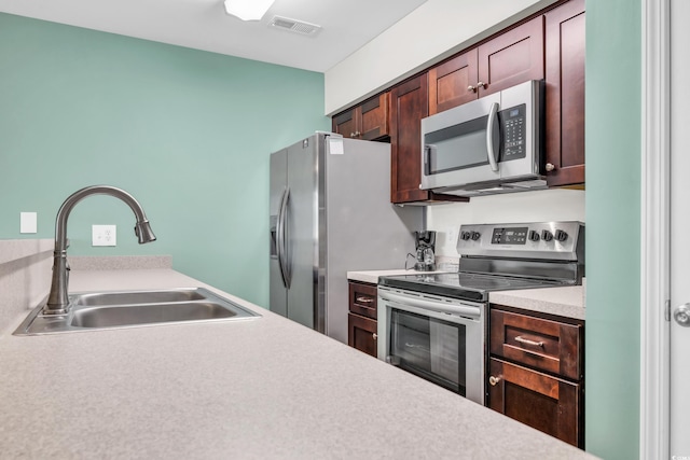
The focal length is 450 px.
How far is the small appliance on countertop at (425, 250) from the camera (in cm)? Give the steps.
Opposite edges: (425, 230), (424, 271)
Physical size ~ 26.9 cm
Apparent size = sqrt((425 - 424)**2 + (271 - 230)**2) = 41 px
Distance = focal length * physical size / apparent size = 450 * 26.9 / 41 = 295.2 cm
